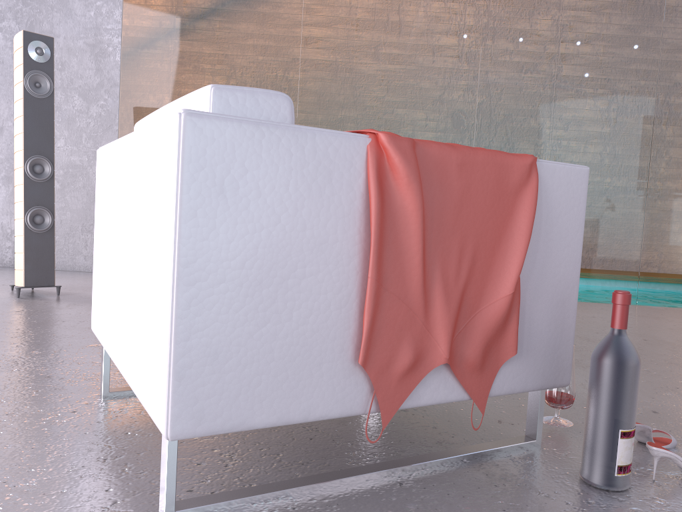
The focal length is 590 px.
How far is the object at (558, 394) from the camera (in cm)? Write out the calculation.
Endpoints: (574, 345), (569, 427)
Actual size: about 23.8 cm
Size in pixels = sqrt((574 - 569)^2 + (427 - 345)^2) = 82 px
Depth = focal length * actual size / size in pixels = 590 * 23.8 / 82 = 171.2 cm
